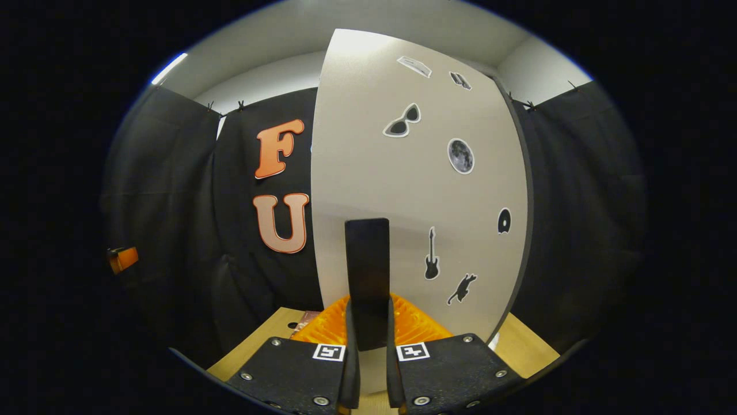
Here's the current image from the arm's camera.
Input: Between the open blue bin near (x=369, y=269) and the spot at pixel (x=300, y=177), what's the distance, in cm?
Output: No open blue bin in view, so I can't say.
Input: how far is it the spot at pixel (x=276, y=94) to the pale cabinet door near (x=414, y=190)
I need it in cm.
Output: Roughly 122.5 centimetres
